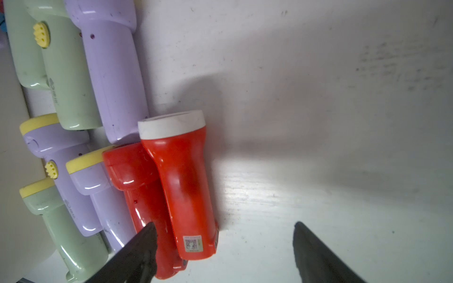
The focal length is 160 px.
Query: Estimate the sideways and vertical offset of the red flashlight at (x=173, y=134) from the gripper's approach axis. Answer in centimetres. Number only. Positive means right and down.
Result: (-3.5, -4.4)
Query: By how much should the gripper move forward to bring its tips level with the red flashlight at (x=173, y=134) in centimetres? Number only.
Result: 3.2
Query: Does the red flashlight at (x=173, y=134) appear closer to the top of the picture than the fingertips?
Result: yes
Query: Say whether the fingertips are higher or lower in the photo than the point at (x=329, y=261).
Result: higher
